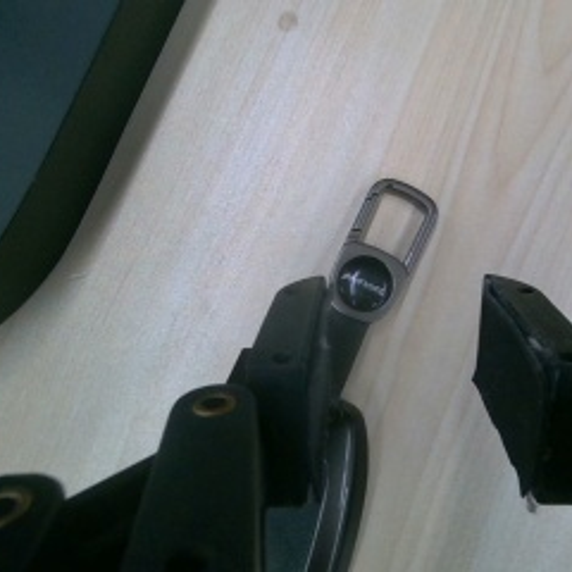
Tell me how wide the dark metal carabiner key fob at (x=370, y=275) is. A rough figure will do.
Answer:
Close to 2 cm.
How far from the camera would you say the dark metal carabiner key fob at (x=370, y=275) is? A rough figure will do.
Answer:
15 cm, roughly.
